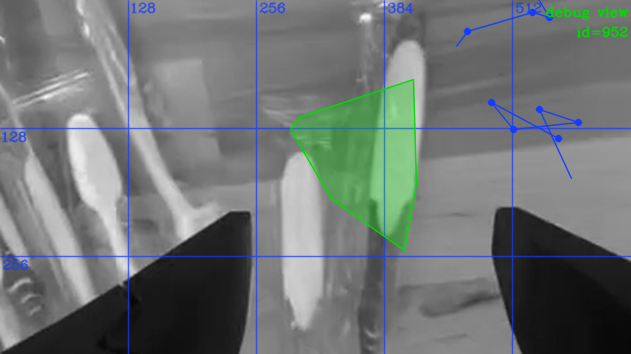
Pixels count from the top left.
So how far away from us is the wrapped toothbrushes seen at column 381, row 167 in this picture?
About 7.2 inches
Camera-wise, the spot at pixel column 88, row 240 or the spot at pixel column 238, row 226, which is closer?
The spot at pixel column 238, row 226
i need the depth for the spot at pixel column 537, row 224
About 3.8 inches
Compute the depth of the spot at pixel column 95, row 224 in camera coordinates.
About 8.0 inches
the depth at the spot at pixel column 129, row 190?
About 7.7 inches
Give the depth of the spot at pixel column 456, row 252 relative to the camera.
About 7.5 inches
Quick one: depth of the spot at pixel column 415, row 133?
About 7.0 inches
